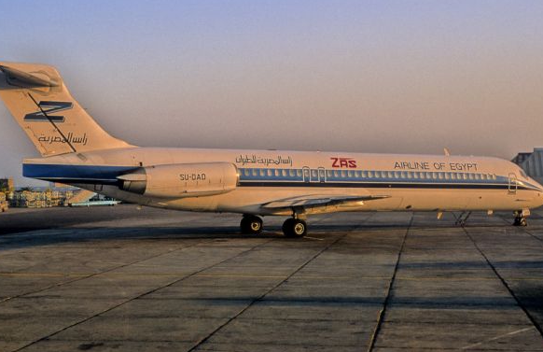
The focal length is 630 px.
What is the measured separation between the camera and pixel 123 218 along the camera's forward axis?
125 ft

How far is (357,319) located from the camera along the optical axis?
9.33 metres

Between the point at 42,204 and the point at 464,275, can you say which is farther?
the point at 42,204

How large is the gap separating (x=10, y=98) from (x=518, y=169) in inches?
849

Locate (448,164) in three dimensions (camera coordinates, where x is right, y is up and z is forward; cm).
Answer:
(764, 48, 2736)

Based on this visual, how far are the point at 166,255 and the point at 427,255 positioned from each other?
738 centimetres

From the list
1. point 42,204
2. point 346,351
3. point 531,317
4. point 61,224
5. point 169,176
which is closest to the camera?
point 346,351

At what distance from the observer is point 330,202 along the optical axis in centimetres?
2298

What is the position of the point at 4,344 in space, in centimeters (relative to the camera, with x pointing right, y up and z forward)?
(-335, -212, 796)

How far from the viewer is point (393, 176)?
85.3 feet

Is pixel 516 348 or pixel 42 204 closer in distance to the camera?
pixel 516 348

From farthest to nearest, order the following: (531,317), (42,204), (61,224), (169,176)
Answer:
(42,204) > (61,224) > (169,176) > (531,317)

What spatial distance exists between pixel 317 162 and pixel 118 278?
41.8ft

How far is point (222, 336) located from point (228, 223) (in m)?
24.1

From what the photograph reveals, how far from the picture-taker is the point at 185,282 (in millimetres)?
13015

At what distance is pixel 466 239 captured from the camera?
22.8 m

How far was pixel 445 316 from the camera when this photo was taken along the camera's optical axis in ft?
31.0

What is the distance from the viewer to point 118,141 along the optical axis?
73.0 ft

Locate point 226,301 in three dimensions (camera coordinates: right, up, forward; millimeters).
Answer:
(-778, -2150, 10904)

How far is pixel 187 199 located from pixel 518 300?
1356cm

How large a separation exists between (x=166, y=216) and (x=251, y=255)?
2414 cm

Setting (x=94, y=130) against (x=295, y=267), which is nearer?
(x=295, y=267)

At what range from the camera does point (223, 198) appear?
2296 centimetres
